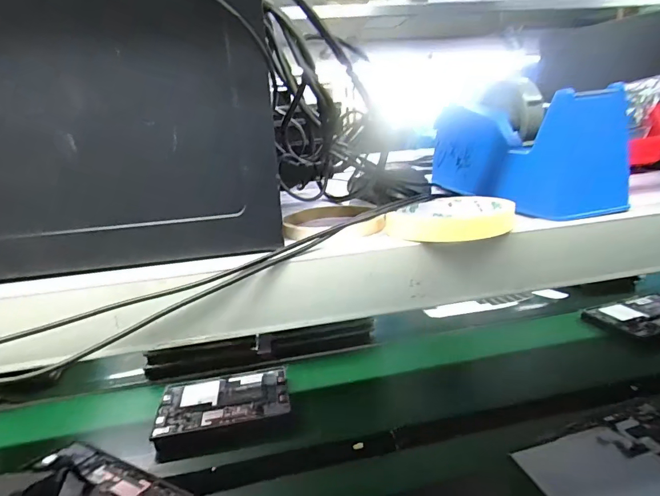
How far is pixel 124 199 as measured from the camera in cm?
26.9

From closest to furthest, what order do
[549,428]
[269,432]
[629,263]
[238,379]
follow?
[629,263] < [549,428] < [269,432] < [238,379]

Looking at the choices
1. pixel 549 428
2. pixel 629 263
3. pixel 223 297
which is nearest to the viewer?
pixel 223 297

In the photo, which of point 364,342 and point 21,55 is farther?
point 364,342

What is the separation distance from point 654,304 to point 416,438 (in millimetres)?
841

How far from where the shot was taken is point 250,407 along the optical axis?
2.702 ft

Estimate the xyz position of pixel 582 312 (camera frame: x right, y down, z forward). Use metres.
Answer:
(0.668, 0.170, 1.139)

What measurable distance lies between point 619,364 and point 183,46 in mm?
1192

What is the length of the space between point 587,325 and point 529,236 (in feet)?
3.262

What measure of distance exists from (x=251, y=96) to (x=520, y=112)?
0.242m

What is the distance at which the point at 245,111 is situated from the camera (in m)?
0.262

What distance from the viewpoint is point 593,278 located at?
1.079 feet

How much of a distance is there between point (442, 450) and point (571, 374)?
62.8cm

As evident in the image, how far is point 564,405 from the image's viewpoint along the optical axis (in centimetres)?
73.8

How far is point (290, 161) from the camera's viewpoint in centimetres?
33.1

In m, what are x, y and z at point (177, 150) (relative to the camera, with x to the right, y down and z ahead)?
(-0.093, -0.059, 0.262)

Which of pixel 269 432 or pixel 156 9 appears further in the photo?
pixel 269 432

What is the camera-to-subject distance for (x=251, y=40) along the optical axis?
0.252 metres

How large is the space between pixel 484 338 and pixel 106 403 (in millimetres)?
993

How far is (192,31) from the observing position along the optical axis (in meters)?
0.245

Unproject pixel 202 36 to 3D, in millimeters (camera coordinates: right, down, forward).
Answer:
(-73, -121, 246)

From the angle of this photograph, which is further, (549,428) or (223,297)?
(549,428)

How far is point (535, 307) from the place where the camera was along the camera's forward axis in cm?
121.3
